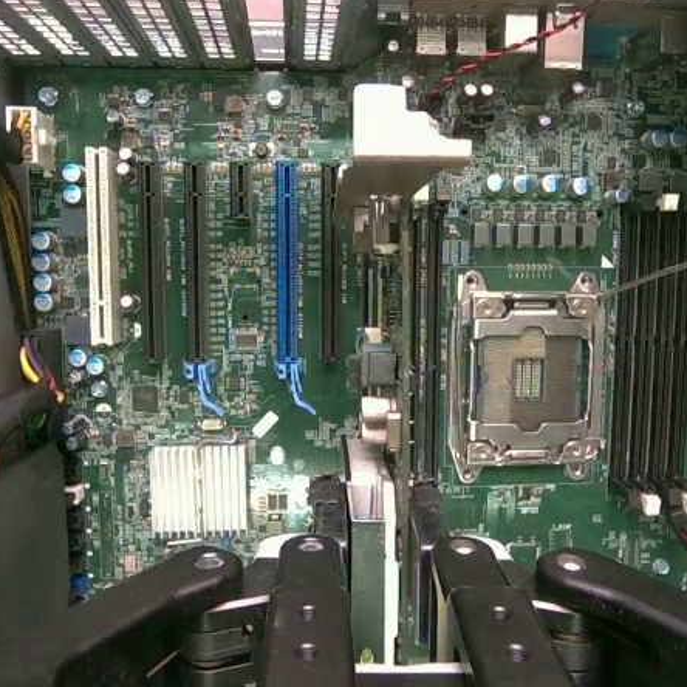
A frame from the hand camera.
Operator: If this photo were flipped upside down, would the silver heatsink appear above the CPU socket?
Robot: yes
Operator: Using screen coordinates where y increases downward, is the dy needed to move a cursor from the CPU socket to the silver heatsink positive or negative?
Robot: positive
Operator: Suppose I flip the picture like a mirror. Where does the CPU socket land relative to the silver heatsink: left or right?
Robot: left
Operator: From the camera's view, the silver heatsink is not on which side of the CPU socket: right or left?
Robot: right
